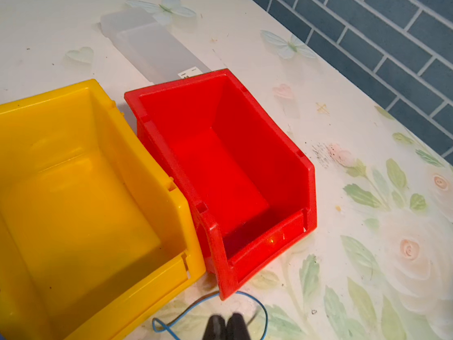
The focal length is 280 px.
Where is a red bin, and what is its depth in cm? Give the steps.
Pixel: (306, 171)
Endpoints: (188, 78), (279, 255)
Span in the image = sqrt((279 - 188)^2 + (255 - 78)^2) = 199 px
Physical span: about 17.9 cm
Depth = focal length * physical span / span in the image = 280 * 17.9 / 199 = 25.2 cm
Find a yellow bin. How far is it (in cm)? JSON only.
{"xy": [12, 112], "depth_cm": 20.5}
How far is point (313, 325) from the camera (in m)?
0.25
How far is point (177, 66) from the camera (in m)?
0.37
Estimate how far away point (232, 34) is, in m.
0.49
